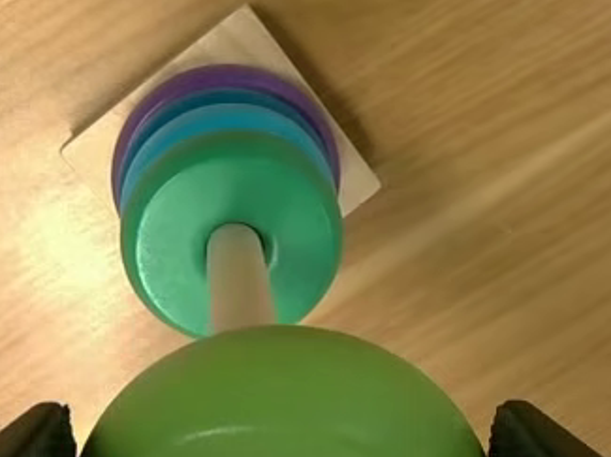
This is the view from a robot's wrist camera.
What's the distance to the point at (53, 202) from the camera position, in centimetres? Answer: Around 27.8 centimetres.
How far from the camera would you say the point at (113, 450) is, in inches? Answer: Looks like 3.3 inches.
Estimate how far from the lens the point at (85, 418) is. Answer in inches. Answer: That's 12.3 inches.
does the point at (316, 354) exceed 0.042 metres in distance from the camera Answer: yes
